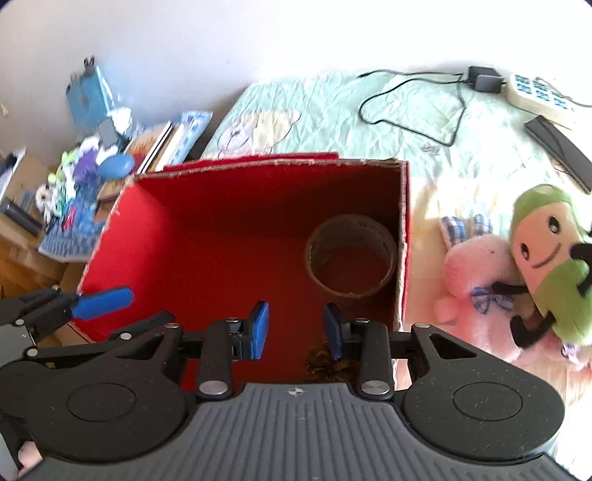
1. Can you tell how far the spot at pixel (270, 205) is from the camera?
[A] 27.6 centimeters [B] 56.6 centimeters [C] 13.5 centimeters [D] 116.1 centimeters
A
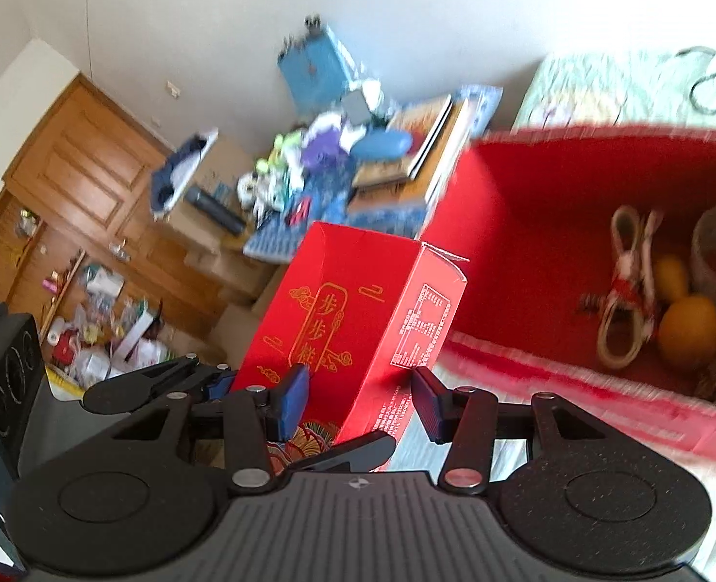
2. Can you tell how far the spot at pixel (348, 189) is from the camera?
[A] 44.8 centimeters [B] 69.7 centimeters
B
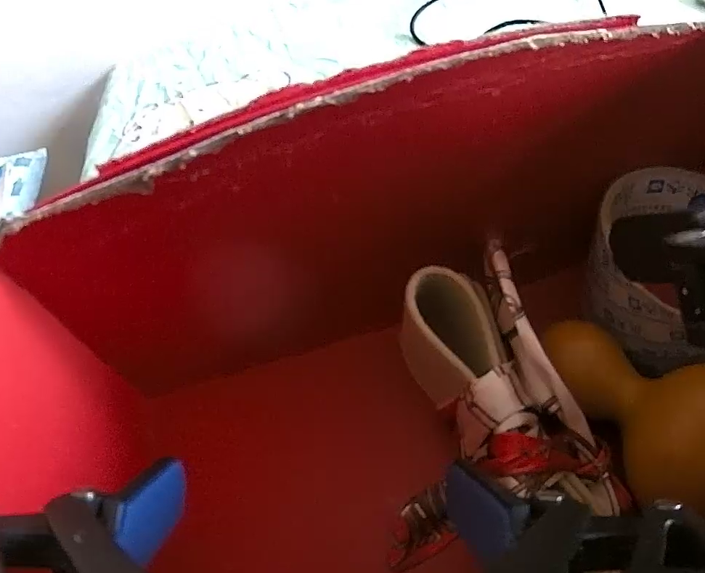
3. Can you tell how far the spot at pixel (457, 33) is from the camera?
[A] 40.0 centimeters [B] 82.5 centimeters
A
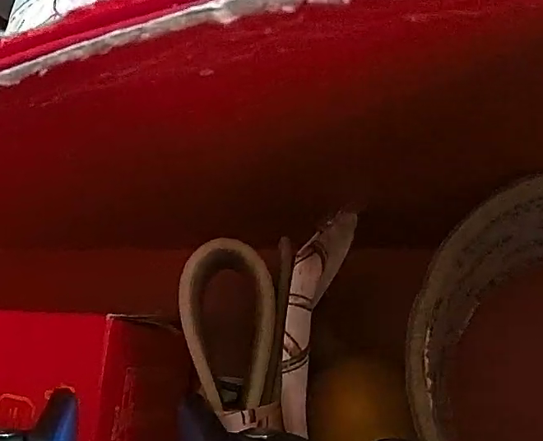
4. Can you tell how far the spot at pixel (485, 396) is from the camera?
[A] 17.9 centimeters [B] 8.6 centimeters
A
